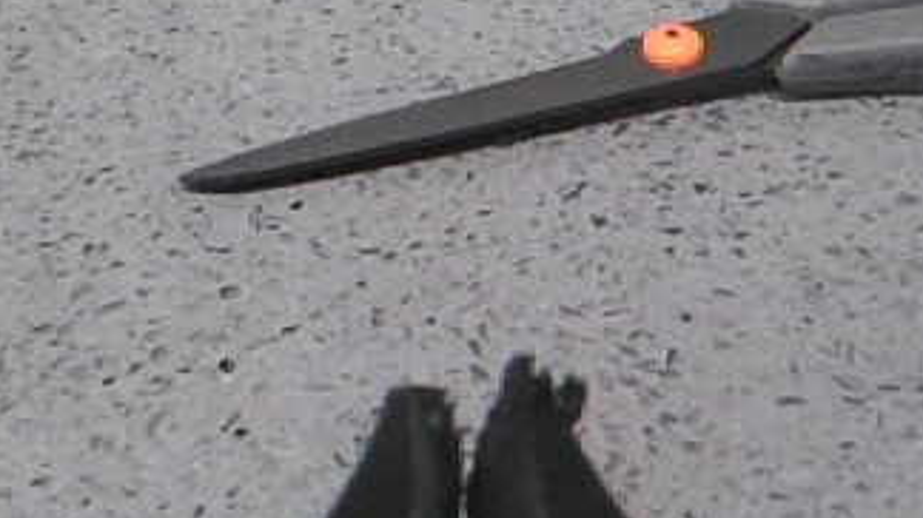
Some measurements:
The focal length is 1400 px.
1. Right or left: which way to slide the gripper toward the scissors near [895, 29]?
right
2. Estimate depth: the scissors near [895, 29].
23.0 cm
